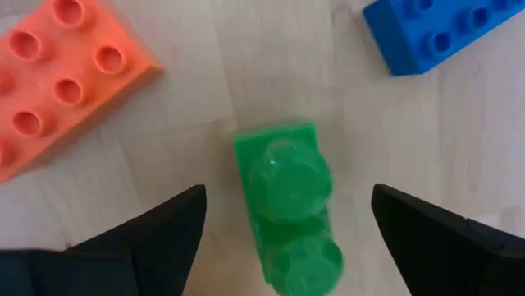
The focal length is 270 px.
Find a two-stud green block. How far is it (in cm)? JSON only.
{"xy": [286, 197], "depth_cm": 8.7}
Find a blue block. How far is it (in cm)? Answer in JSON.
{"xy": [431, 33], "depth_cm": 9.6}
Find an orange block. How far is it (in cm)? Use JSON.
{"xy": [57, 78], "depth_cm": 8.2}
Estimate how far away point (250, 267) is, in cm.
12.9
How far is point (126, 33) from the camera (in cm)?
8.3
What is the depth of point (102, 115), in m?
0.099
